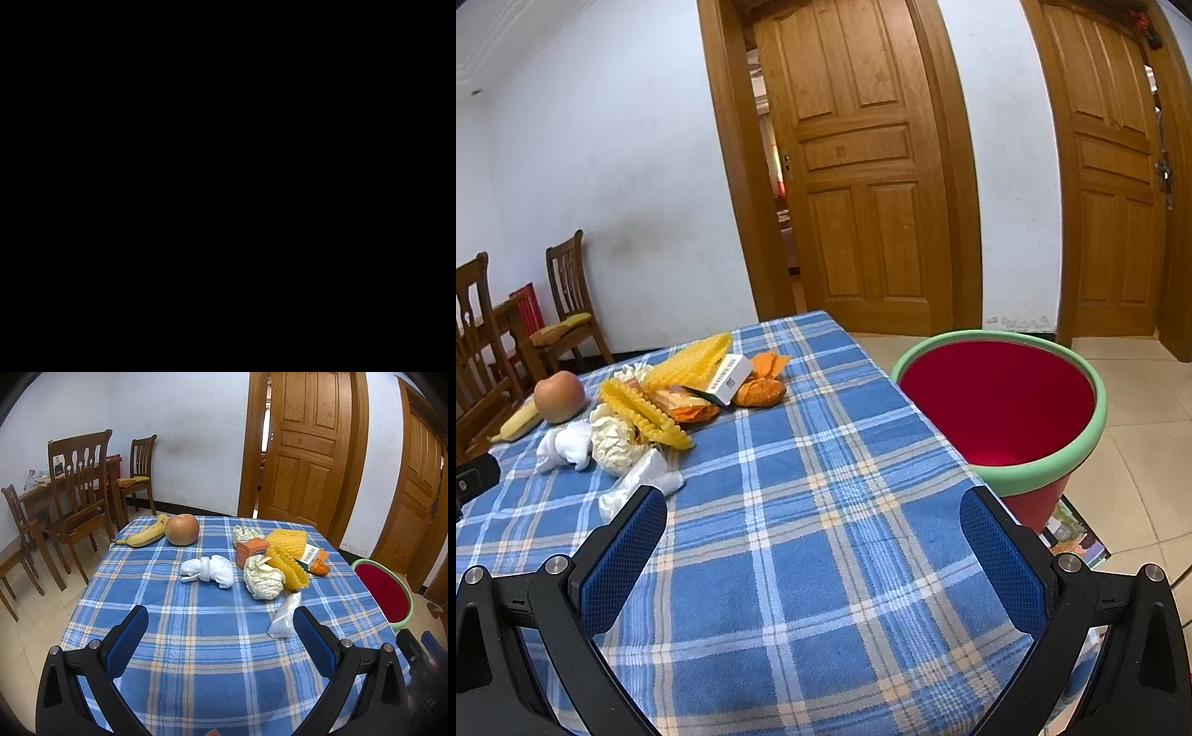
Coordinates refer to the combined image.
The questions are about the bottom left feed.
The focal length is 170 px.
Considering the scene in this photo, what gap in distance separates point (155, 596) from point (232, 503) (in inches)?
55.91

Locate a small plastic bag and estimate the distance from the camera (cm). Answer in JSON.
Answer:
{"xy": [283, 615], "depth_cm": 19.9}

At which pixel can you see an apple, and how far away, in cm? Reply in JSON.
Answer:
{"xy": [182, 530], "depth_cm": 32.5}

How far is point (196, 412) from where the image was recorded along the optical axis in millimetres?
1143

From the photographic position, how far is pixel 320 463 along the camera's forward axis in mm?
1194

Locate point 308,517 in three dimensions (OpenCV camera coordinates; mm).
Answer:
(851, -387, 1520)

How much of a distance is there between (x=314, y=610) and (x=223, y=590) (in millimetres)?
153

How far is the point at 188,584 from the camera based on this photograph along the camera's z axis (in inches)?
10.57

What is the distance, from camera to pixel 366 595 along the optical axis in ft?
0.859

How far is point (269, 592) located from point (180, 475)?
167.9cm

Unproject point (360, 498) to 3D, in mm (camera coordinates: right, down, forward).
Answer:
(1099, -470, 971)

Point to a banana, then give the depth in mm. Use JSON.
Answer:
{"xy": [145, 536], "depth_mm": 335}

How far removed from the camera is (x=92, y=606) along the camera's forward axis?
0.677 ft

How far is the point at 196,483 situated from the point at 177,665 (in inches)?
64.70

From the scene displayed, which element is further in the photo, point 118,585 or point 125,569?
point 125,569

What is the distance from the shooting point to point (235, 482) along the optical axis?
1406 mm

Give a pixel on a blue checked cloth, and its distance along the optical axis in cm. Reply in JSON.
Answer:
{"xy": [196, 652], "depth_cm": 18.0}

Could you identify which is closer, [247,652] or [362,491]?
[247,652]

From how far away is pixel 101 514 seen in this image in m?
0.874

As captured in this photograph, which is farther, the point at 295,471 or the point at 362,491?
the point at 295,471

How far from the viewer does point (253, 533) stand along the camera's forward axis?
35.2 cm
